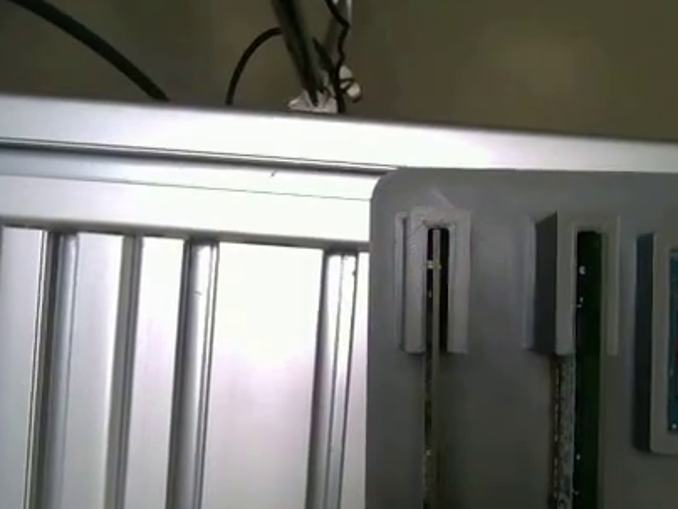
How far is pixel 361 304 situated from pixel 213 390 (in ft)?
0.16

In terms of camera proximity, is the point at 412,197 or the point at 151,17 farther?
the point at 151,17

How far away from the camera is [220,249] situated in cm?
19.4

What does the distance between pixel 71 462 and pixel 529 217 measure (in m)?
0.15

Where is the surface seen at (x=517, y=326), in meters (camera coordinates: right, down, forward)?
(0.049, 0.020, 0.178)

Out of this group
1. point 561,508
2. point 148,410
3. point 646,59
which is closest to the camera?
point 561,508

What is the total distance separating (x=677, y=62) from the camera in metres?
1.03

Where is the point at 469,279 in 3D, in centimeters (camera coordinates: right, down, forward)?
(3.2, 0.6, 16.2)

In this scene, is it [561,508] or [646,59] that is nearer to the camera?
[561,508]

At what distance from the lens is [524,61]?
1040 mm

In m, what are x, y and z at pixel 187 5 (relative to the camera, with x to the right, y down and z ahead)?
(-0.229, -0.376, 1.058)

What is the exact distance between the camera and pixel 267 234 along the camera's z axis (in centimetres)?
19.3

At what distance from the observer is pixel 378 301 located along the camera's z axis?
18.2 centimetres

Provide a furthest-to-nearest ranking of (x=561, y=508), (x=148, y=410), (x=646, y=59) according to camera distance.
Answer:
1. (x=646, y=59)
2. (x=148, y=410)
3. (x=561, y=508)

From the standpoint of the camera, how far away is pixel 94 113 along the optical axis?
19.8cm

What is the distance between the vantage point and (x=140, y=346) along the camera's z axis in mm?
192

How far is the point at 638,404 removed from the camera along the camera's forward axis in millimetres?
173

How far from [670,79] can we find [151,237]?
3.428 ft

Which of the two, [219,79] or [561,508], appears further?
[219,79]

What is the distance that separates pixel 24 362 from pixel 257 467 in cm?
7.3

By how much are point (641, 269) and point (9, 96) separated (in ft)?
0.60

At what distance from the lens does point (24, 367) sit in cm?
19.2

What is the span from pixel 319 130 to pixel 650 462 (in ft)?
0.43
